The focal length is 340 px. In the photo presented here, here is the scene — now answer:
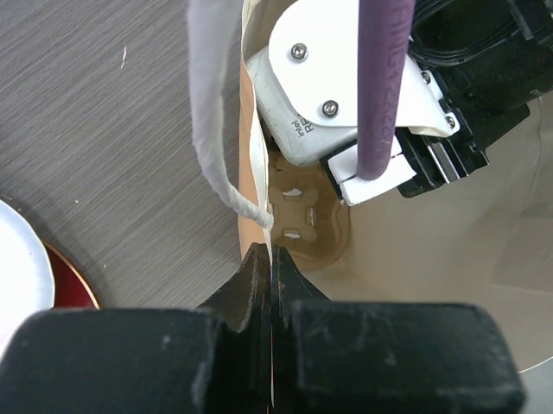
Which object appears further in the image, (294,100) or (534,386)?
(534,386)

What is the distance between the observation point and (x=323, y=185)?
0.352 m

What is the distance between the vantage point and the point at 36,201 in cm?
34.3

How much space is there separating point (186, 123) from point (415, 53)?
274 mm

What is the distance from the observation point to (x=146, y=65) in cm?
35.7

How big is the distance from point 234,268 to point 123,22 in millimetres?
287

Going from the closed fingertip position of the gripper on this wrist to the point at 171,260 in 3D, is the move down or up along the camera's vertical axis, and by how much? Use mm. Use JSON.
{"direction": "down", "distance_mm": 36}

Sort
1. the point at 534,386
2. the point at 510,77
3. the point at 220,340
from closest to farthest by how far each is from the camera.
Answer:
the point at 220,340 < the point at 510,77 < the point at 534,386

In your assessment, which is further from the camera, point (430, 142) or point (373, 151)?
point (430, 142)

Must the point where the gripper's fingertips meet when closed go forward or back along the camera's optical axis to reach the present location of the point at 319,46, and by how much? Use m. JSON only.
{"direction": "back", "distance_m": 0.046}

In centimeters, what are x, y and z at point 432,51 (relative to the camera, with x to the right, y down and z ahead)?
(6.3, -6.4, 13.6)

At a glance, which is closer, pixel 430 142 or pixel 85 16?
pixel 430 142

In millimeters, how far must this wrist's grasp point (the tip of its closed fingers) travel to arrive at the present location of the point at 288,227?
193

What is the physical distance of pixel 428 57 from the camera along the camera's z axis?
0.136 meters

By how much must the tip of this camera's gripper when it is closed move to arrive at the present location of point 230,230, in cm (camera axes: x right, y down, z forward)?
(-4.7, 0.5, 21.7)

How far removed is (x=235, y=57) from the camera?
36.7cm

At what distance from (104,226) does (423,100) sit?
0.330 m

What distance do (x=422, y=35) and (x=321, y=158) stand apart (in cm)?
7.9

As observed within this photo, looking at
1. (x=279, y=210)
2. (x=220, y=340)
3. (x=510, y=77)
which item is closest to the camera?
(x=220, y=340)

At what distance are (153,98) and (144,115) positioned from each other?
0.020 m

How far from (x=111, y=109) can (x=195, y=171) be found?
10.8 centimetres

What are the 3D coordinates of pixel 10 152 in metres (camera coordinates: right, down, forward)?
(-0.271, -0.058, 0.341)

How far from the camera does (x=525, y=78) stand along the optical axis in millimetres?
130

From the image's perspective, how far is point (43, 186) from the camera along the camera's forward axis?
13.55 inches

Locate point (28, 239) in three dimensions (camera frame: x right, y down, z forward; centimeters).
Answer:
(-22.4, 2.8, 30.3)

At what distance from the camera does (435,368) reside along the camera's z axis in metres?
0.031

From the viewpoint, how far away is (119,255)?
0.352 metres
